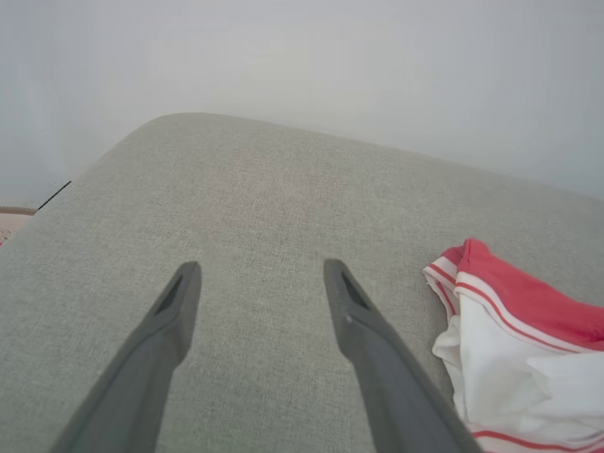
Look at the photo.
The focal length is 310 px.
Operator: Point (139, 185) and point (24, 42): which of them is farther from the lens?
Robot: Point (24, 42)
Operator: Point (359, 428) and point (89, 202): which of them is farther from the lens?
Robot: Point (89, 202)
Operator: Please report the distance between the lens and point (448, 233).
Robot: 0.272 metres
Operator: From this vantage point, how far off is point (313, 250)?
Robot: 0.249 metres
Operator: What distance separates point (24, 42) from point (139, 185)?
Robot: 0.485 metres
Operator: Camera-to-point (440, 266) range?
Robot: 0.244 metres
